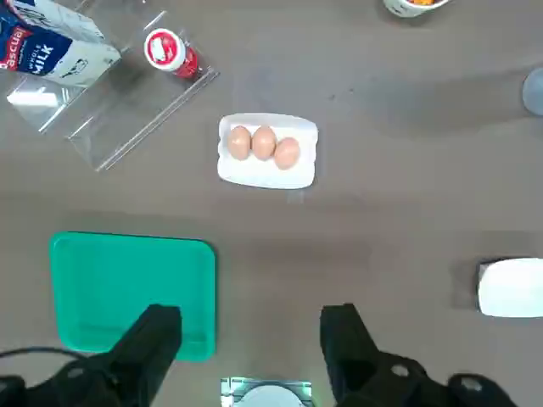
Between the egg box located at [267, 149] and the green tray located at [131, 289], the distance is 404 millimetres.
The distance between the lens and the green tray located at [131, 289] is 674 millimetres.
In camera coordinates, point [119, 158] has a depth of 625 millimetres.
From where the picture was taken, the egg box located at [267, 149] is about 571 millimetres away.
